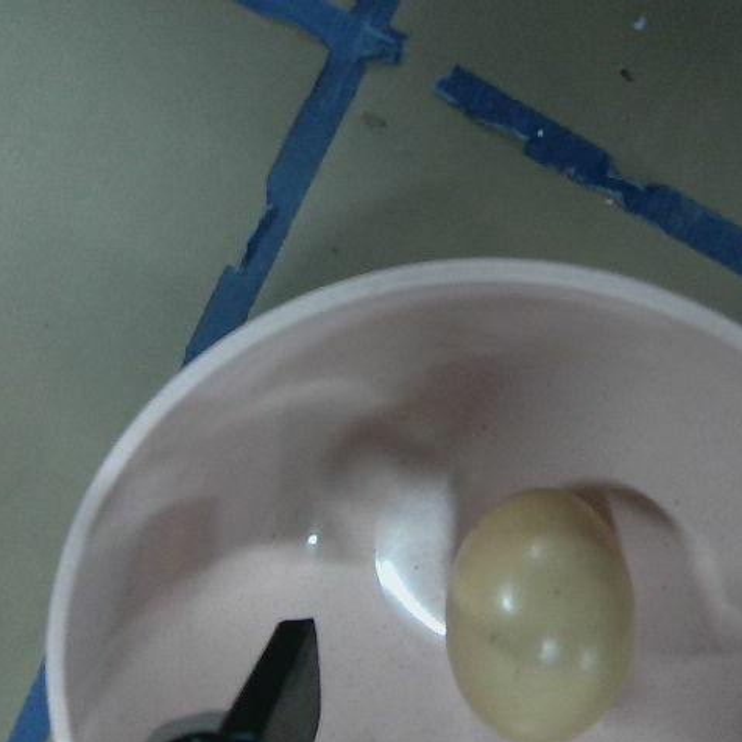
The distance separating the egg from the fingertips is 0.014 meters.
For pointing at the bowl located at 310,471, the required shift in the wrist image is up.
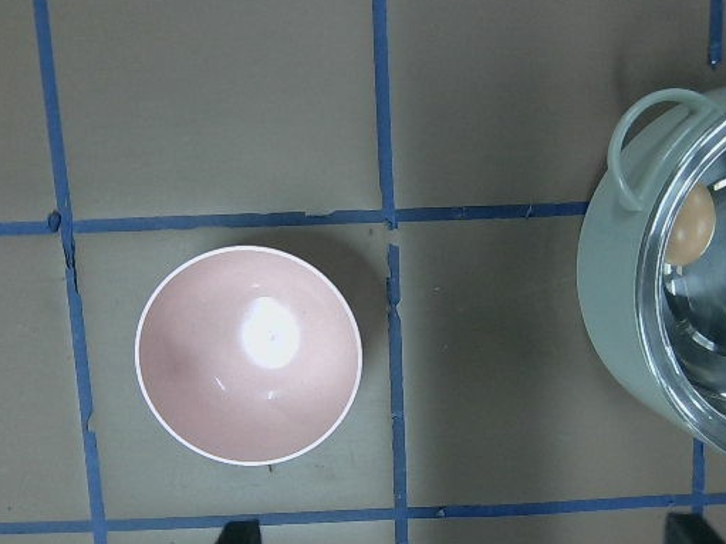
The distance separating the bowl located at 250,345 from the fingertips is 0.353 meters.
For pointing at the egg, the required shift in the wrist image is up.
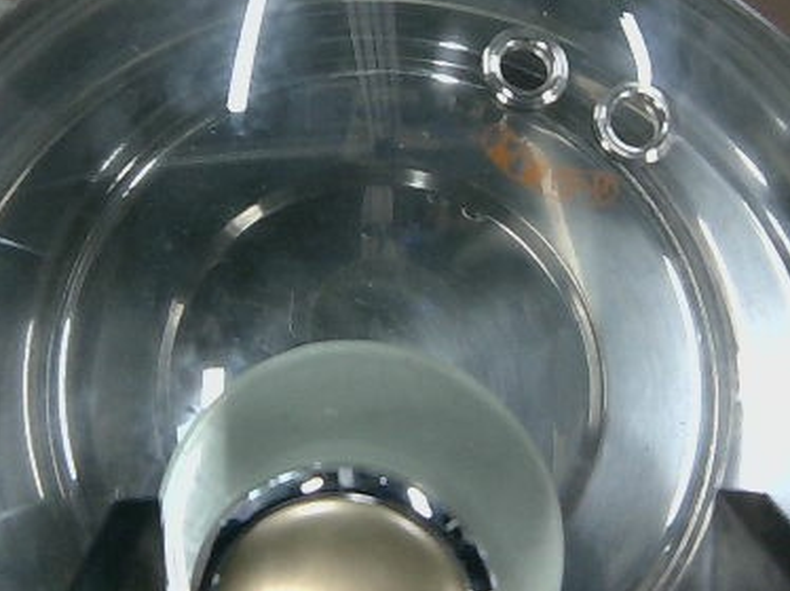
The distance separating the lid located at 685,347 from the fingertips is 0.126 meters.
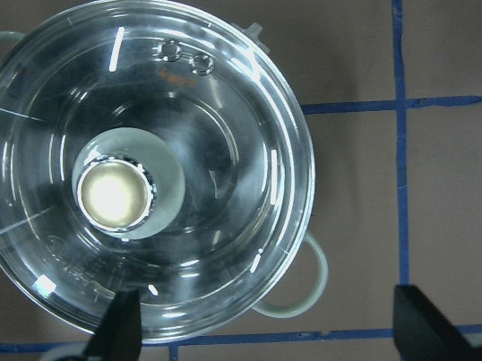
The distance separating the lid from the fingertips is 0.119 meters.
